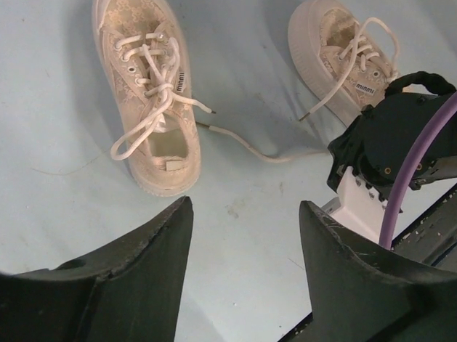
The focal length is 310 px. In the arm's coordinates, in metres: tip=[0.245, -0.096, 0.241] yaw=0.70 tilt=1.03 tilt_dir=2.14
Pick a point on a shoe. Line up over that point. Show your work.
Shoe: at (137, 31)
Going straight down, the gripper lands at: (201, 208)
Gap right in the image ≈ -0.077 m
Gap up in the image ≈ 0.191 m
Image right, in the arm's axes = (cos(yaw), sin(yaw)) = (cos(0.70), sin(0.70)) = (0.765, 0.644)
Image up, in the arm's axes = (-sin(yaw), cos(yaw)) = (-0.644, 0.765)
Move = gap right * image right + gap up * image up = -0.077 * (0.765, 0.644) + 0.191 * (-0.644, 0.765) = (-0.182, 0.097) m
Goal = tip + move = (0.245, -0.096) + (-0.182, 0.097) = (0.063, 0.001) m
Length of the move = sqrt((-0.182)^2 + 0.097^2) = 0.206 m
Lined up already (within 0.02 m)? 0.206 >= 0.02, so no
